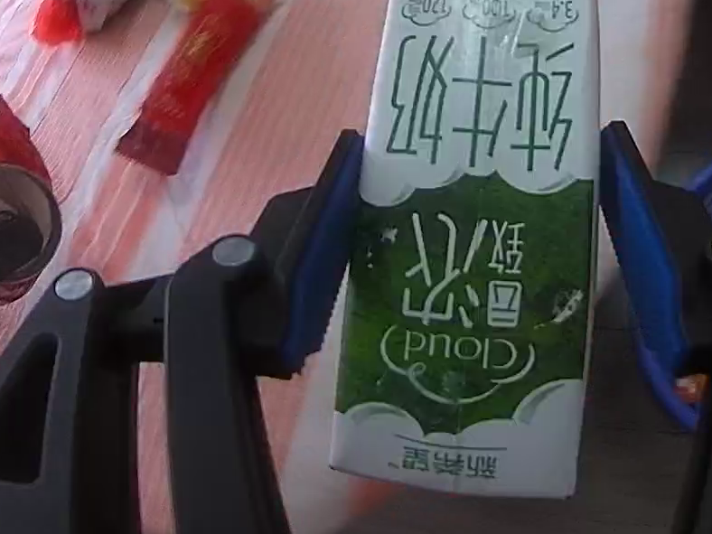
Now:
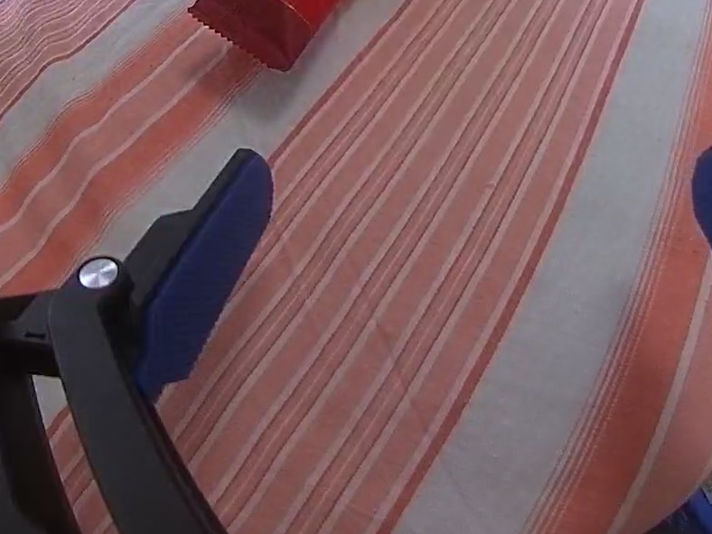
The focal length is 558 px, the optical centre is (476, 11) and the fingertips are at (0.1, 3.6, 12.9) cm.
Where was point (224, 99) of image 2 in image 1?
[158, 198]
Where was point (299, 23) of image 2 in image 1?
[178, 138]
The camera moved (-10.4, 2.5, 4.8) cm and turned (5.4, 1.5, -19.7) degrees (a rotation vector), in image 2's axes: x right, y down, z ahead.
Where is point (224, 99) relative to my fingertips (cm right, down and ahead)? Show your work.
In image 1: (158, 198)
Lens distortion: too large to triangulate
Estimated depth ≈ 17.4 cm
Right of the camera ≈ -8.5 cm
Down from the camera ≈ 3.0 cm
From the fingertips = (right, down, depth) - fingertips = (-8.5, 3.0, 17.4) - (0.1, 3.6, 12.9) = (-8.6, -0.6, 4.5) cm
If I closed now, would that point be between the fingertips? no
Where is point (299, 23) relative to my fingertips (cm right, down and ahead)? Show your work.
In image 1: (178, 138)
Lens distortion: too large to triangulate
Estimated depth ≈ 17.2 cm
Right of the camera = (x - centre x) · depth / focal length = (299 - 476) · 17.2 / 558 = -5.5 cm
Down from the camera = (y - centre y) · depth / focal length = (23 - 11) · 17.2 / 558 = 0.4 cm
From the fingertips = (right, down, depth) - fingertips = (-5.5, 0.4, 17.2) - (0.1, 3.6, 12.9) = (-5.6, -3.2, 4.3) cm
If I closed now, would that point be between the fingertips? no
